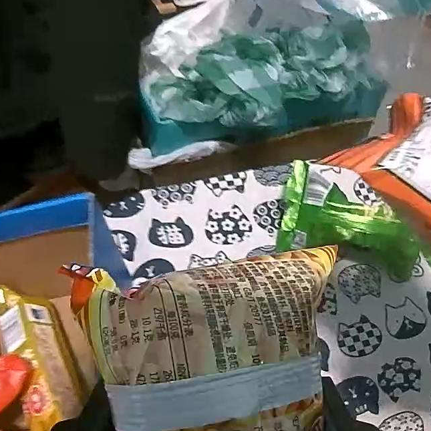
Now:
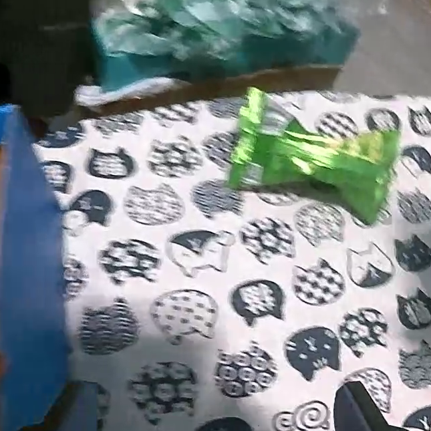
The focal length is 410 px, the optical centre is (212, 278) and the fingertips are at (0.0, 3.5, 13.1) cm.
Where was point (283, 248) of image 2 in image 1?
[328, 306]
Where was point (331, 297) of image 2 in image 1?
[370, 349]
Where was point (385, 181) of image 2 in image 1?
[418, 239]
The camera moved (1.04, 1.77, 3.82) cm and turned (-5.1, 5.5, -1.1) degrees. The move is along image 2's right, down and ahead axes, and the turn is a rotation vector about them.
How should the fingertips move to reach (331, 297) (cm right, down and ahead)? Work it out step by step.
In image 1: (370, 349)
Lens distortion: too large to triangulate
Estimated depth ≈ 29.3 cm
Right of the camera ≈ 8.7 cm
Down from the camera ≈ 1.4 cm
Offset = (right, down, depth) − fingertips = (8.7, 1.4, 29.3) − (0.0, 3.5, 13.1) = (8.7, -2.1, 16.2) cm
If I closed now, would that point be between the fingertips? no
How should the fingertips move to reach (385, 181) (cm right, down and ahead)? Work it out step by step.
In image 1: (418, 239)
Lens distortion: too large to triangulate
Estimated depth ≈ 31.0 cm
Right of the camera ≈ 14.3 cm
Down from the camera ≈ -8.0 cm
Offset = (right, down, depth) − fingertips = (14.3, -8.0, 31.0) − (0.0, 3.5, 13.1) = (14.3, -11.5, 17.9) cm
If I closed now, would that point be between the fingertips? no
